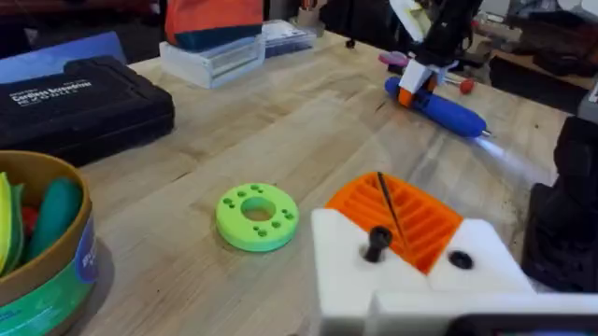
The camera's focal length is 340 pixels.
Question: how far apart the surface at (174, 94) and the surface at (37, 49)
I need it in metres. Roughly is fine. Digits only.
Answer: 1.05

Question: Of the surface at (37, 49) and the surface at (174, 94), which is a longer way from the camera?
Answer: surface at (37, 49)

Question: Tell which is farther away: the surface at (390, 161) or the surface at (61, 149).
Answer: surface at (390, 161)

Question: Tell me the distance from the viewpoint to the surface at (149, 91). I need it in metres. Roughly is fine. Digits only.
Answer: 0.44

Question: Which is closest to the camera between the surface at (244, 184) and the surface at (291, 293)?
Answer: surface at (291, 293)

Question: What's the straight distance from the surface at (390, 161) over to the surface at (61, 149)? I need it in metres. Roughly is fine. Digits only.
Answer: 0.42

